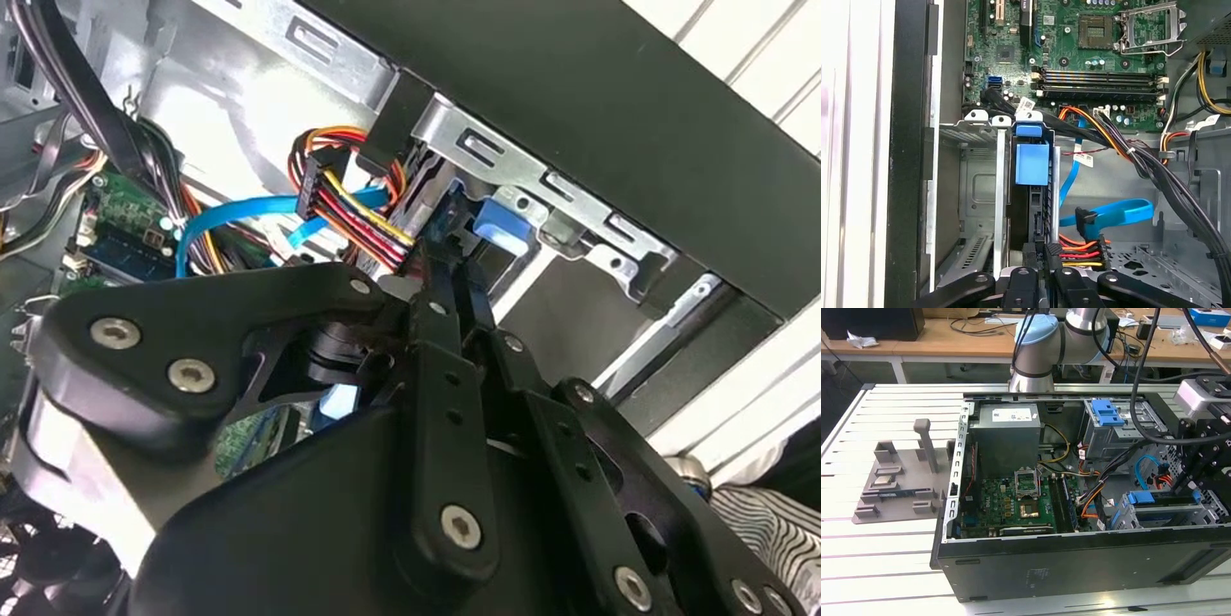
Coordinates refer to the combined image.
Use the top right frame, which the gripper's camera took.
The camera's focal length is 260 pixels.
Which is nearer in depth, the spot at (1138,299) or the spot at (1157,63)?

The spot at (1138,299) is the nearer one.

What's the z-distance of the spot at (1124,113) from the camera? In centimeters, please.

30.4 cm from the camera.

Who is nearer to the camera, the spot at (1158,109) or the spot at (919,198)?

It looks like the spot at (919,198) is nearer.

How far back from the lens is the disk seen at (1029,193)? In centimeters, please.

The camera is 17.0 cm from the disk seen at (1029,193).

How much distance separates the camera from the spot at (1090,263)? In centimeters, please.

Estimated at 16.2 cm.

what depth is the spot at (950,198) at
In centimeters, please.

I'd estimate 27.0 cm.

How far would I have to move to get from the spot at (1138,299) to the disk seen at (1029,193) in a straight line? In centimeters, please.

Close to 8.8 cm.

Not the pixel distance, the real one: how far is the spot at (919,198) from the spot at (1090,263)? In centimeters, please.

It comes to 11.3 cm.

